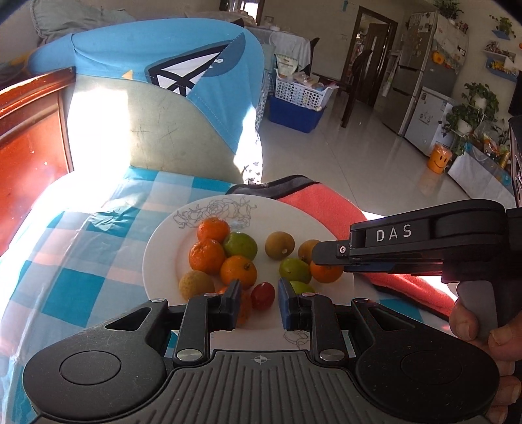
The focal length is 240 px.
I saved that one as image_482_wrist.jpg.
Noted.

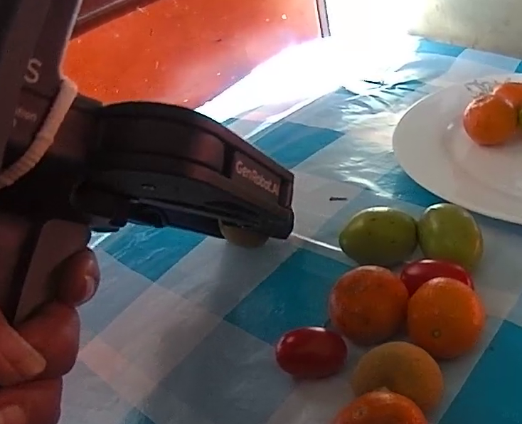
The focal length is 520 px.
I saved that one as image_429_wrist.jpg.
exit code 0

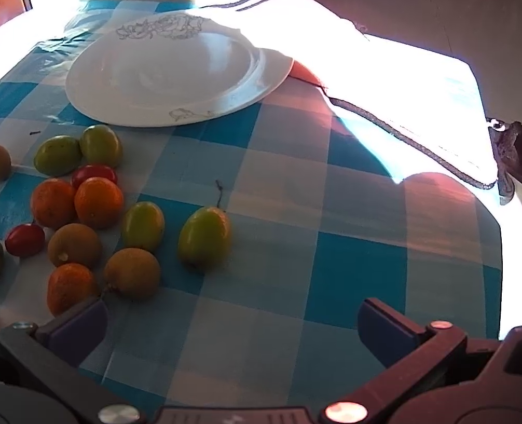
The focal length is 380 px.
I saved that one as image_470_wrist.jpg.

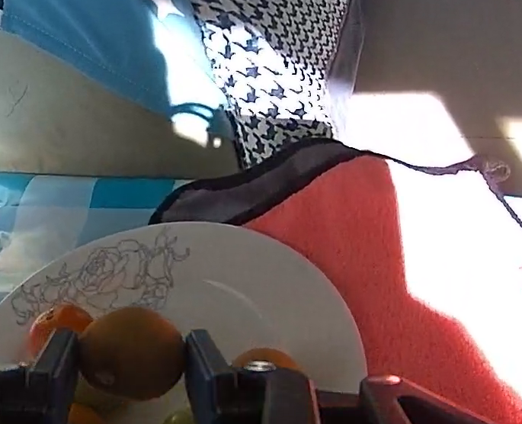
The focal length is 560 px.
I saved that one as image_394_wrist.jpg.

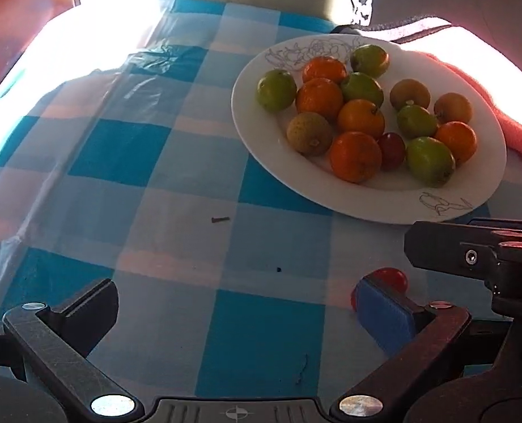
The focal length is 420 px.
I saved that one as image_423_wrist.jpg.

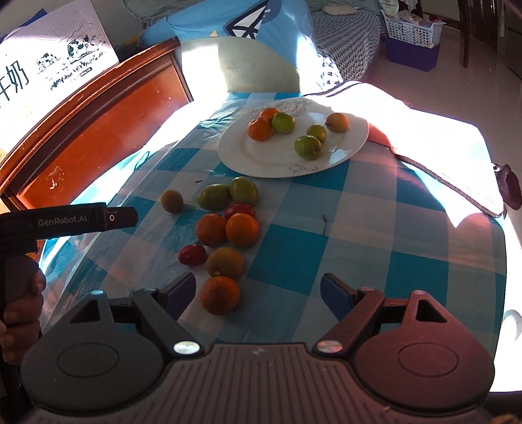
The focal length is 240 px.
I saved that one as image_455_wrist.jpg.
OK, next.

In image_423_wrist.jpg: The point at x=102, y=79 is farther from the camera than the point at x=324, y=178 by 0.2ft.
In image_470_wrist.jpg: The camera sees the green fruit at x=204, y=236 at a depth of 0.6ft.
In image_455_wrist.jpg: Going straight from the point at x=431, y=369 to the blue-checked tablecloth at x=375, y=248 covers 0.5ft.
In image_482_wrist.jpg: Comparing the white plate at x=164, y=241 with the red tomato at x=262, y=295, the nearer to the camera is the red tomato.
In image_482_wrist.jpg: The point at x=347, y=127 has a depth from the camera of 6.7ft.
